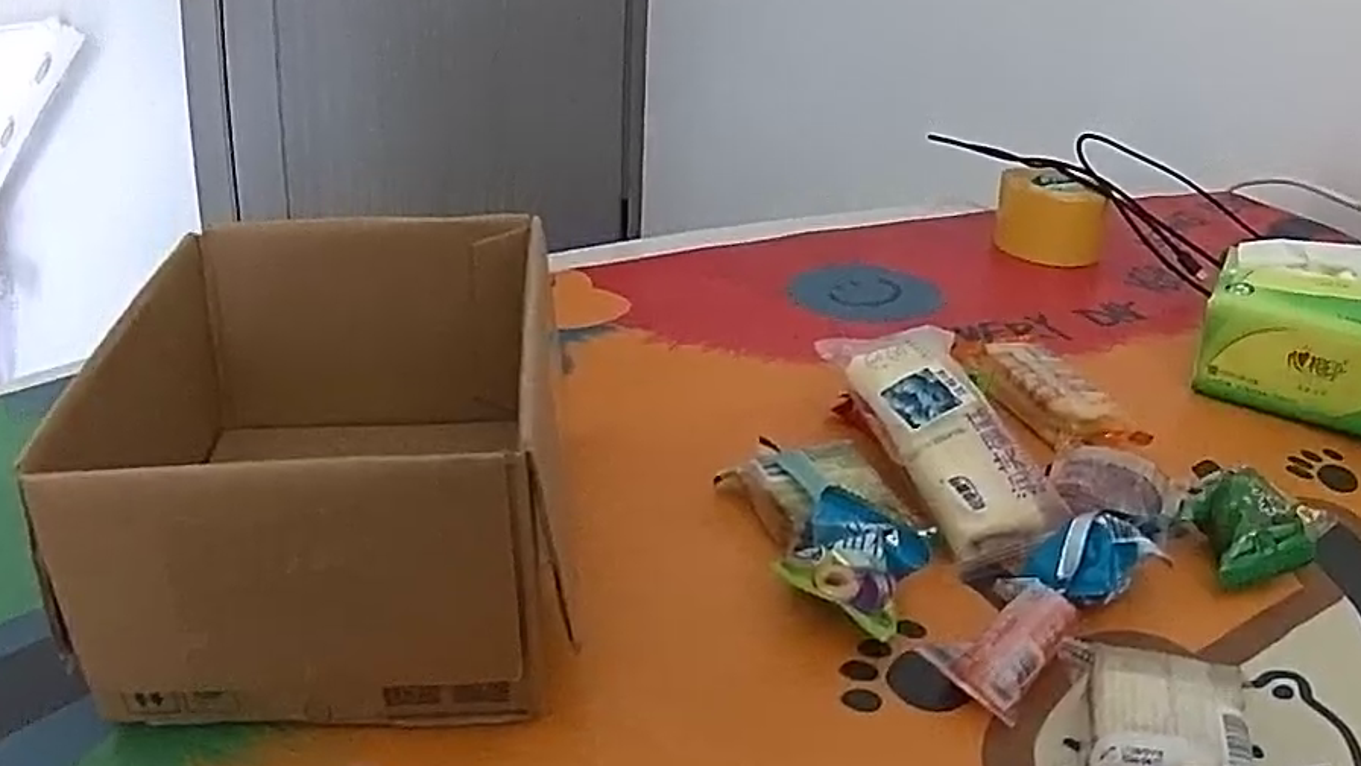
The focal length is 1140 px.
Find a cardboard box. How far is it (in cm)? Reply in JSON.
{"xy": [293, 491], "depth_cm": 28.6}
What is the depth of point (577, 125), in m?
2.132
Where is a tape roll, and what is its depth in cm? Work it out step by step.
Position in the image: (1053, 224)
Opposite edges: (997, 211), (1104, 227)
Size in pixels = √((1104 - 997)² + (227 - 211)²) = 108 px
True size ≈ 7.5 cm
Distance = focal length × true size / size in pixels = 1140 × 7.5 / 108 = 79.2 cm
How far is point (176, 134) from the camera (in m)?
1.704
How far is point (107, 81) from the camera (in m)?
1.582
